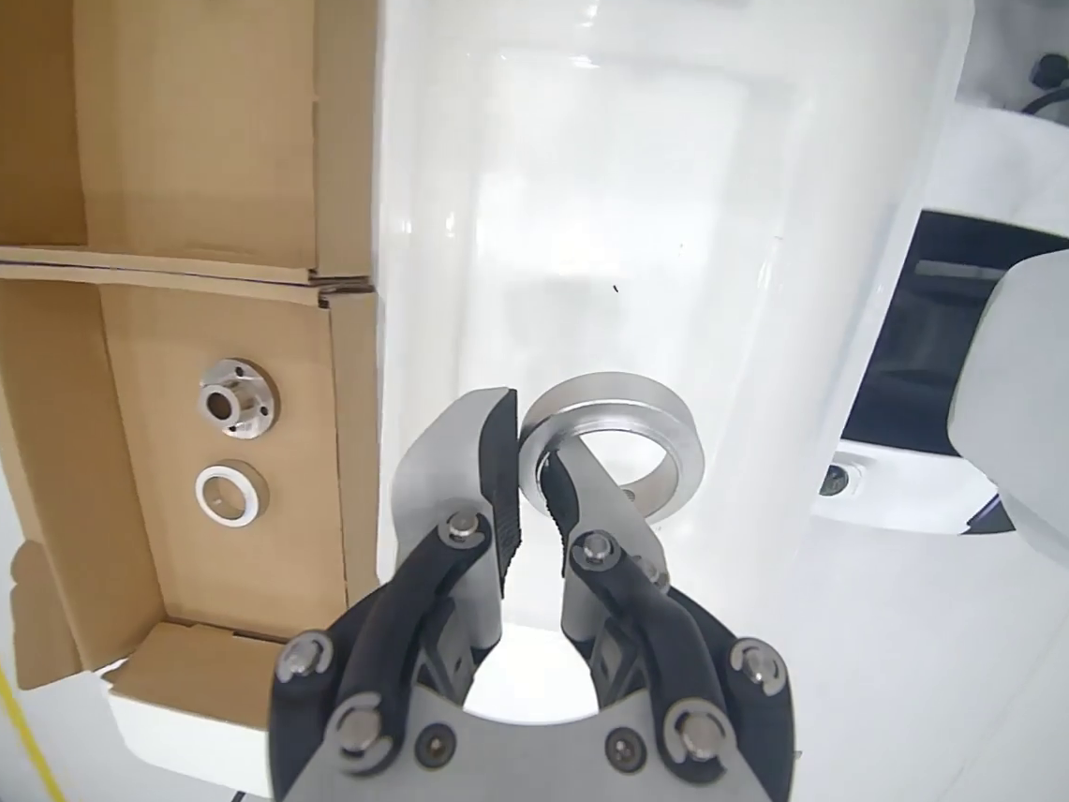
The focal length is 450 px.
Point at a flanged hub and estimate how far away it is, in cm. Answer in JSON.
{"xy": [235, 398], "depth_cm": 28.5}
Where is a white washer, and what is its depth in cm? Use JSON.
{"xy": [231, 496], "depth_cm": 33.5}
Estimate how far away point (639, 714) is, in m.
0.06
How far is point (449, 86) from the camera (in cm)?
23.7
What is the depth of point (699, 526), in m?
0.31
